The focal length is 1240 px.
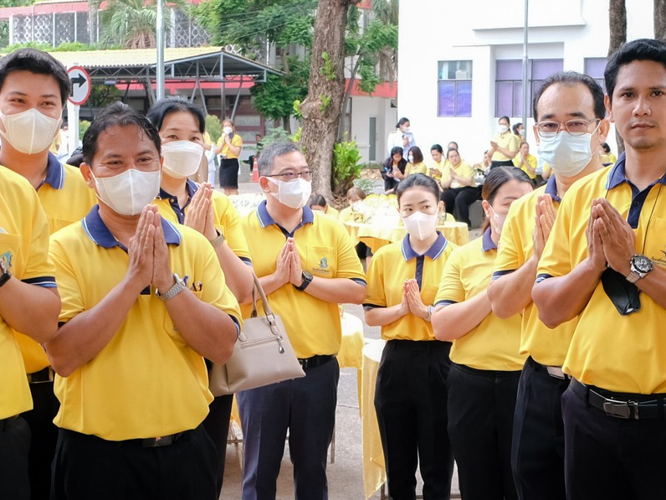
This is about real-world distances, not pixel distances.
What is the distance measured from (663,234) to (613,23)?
11535 millimetres

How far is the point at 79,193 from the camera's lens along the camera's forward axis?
15.1 ft

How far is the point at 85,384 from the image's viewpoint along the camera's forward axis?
3.58 m

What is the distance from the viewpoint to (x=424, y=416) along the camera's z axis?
592cm

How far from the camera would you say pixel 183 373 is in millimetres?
3671

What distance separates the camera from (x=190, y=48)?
44094mm

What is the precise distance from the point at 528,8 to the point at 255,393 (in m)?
26.7

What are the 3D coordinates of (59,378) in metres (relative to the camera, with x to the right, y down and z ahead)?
(-0.82, 0.39, 3.72)

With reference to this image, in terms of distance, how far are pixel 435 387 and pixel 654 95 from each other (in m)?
2.39

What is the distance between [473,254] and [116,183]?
2312 mm

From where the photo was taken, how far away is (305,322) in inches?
229

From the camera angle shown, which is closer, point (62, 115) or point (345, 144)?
point (62, 115)

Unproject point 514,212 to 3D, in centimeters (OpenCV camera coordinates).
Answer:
(66, -14, 455)

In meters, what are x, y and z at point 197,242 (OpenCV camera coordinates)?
(-0.43, -0.02, 3.88)

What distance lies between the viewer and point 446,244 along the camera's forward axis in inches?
245

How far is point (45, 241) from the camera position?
3.46m

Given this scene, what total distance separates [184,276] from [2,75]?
49.2 inches

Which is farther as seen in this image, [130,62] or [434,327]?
[130,62]

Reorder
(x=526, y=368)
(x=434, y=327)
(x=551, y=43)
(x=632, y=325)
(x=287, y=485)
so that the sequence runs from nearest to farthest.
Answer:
(x=632, y=325)
(x=526, y=368)
(x=434, y=327)
(x=287, y=485)
(x=551, y=43)

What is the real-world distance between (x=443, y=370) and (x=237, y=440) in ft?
8.18

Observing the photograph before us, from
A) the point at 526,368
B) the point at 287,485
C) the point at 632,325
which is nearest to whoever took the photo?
the point at 632,325

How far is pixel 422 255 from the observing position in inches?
239

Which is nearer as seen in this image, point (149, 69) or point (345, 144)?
point (345, 144)
